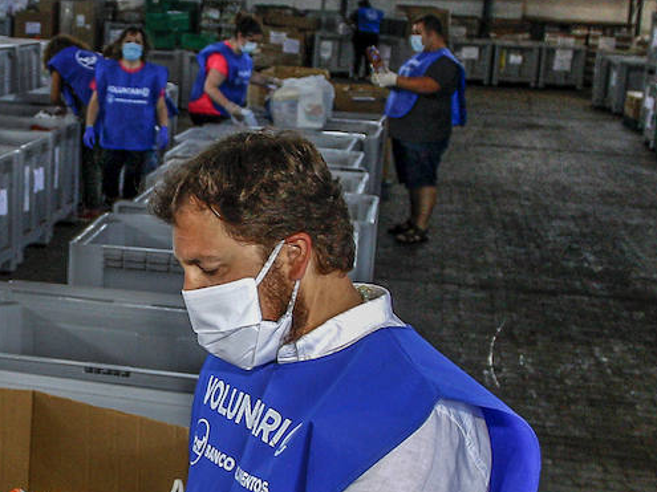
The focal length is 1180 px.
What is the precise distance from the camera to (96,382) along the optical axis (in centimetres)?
308

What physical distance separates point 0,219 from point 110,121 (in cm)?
174

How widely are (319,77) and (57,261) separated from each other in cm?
291

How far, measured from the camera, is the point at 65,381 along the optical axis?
3.06 metres

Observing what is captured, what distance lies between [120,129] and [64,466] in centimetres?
643

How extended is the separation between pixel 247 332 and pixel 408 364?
224 millimetres

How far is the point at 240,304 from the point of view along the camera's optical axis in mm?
1620

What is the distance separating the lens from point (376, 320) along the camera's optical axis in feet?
5.36

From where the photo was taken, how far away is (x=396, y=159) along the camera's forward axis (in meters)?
9.74

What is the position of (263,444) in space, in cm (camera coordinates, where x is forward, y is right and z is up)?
(161, -9, -27)

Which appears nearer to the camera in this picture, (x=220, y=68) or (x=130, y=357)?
(x=130, y=357)

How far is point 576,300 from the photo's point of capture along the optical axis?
8.29m

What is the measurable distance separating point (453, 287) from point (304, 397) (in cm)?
691

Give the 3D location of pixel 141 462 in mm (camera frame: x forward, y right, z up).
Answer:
(2519, -403, -466)

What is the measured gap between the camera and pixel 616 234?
10.4 meters

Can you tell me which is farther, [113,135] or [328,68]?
[328,68]

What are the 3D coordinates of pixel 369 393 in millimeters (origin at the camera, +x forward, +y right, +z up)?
(1530, 49, -187)

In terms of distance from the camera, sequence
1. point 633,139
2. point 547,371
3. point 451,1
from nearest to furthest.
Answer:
point 547,371 < point 633,139 < point 451,1

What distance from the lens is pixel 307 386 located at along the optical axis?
1.60 meters

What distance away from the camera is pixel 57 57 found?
30.0 feet

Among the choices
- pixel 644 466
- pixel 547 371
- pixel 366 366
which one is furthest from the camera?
pixel 547 371

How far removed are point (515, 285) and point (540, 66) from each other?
1210cm

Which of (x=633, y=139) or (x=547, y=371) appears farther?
(x=633, y=139)
